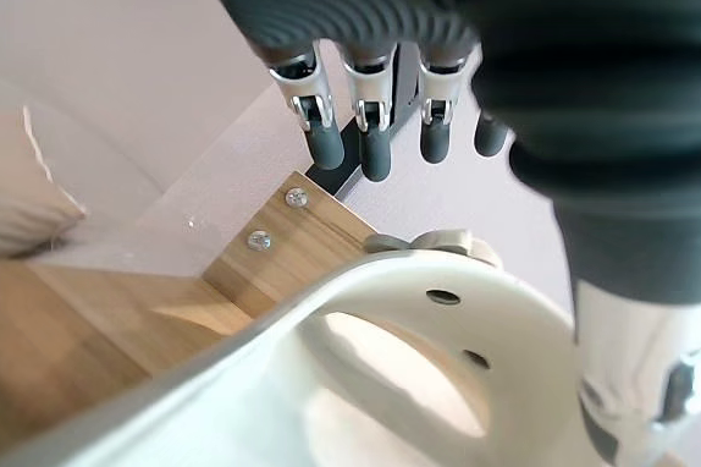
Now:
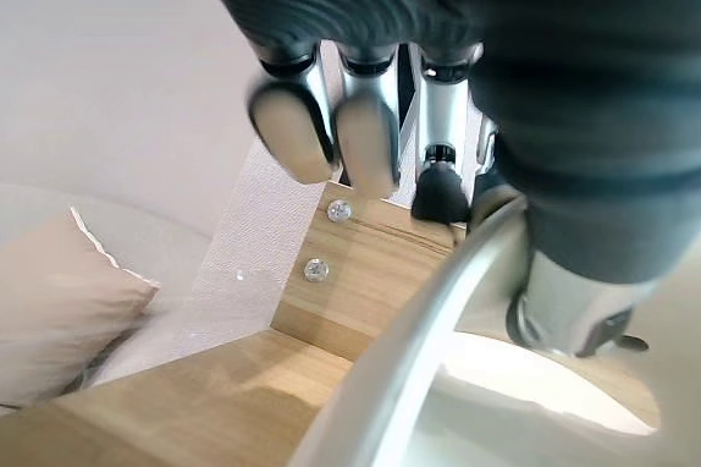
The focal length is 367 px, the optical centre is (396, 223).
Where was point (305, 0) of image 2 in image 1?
on the gripper
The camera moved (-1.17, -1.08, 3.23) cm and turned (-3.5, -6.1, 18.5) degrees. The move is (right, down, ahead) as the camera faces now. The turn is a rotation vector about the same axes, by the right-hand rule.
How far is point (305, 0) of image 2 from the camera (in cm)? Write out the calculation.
Match in image 1: it moves with the camera, so can't triangulate
Estimated depth ≈ 6.8 cm
